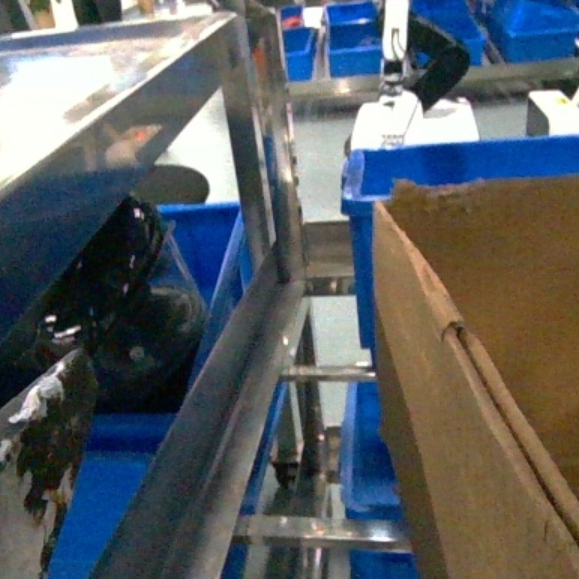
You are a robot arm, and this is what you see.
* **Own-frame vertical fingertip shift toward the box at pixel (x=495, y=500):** down
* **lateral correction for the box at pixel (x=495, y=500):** right 4.8 cm
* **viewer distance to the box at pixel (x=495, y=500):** 17.1 cm
